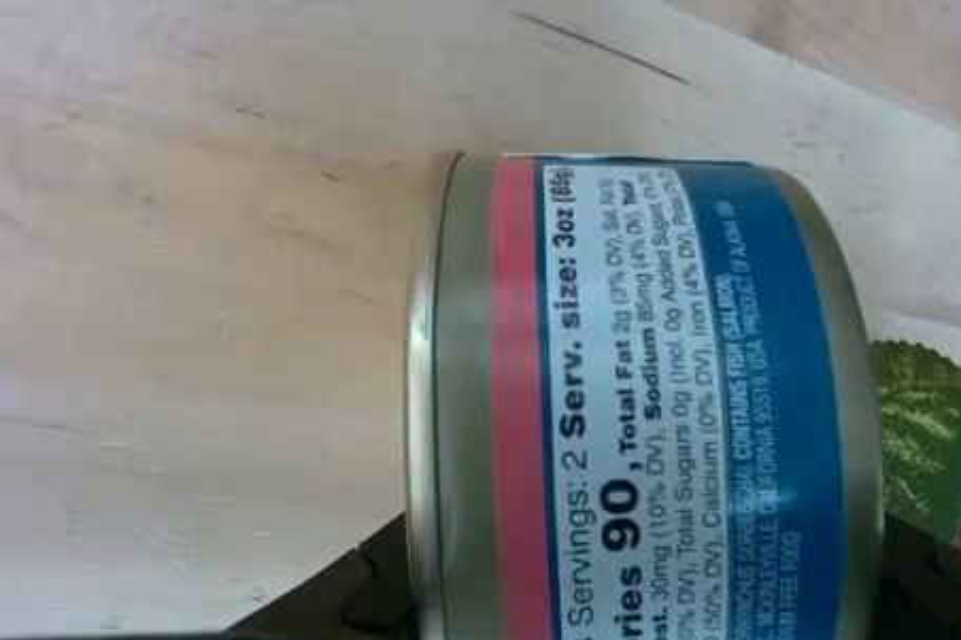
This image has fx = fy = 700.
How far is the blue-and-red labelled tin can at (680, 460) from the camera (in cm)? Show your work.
Actual size ~ 4.4 cm
Edge pixels: (409, 460), (879, 460)
Apparent size = 879 - 409 = 470 px
Distance = focal length * actual size / apparent size = 700 * 4.4 / 470 = 6.6 cm
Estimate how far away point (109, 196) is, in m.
0.108
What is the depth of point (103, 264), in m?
0.111
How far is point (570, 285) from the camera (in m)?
0.066
